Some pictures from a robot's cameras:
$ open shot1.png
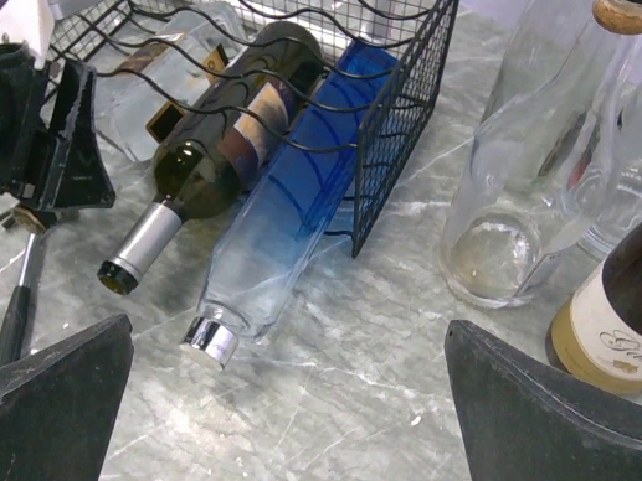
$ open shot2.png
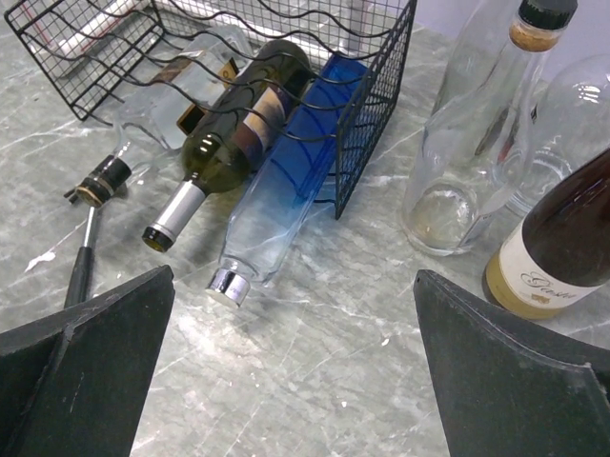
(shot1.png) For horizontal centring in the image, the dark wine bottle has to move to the right.
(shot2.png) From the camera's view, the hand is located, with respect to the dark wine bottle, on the left.
